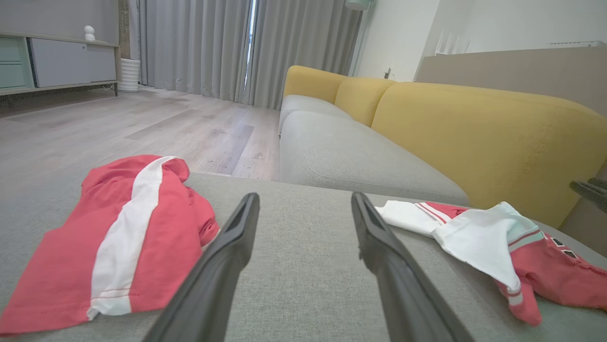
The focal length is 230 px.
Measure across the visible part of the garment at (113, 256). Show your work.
Real span ≈ 21.0 cm
Edge pixels: (64, 327), (183, 160)
Span in pixels = sqrt((183 - 64)^2 + (327 - 160)^2) = 205 px
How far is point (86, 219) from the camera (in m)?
0.220
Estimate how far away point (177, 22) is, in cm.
299.1
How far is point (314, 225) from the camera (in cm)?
31.5
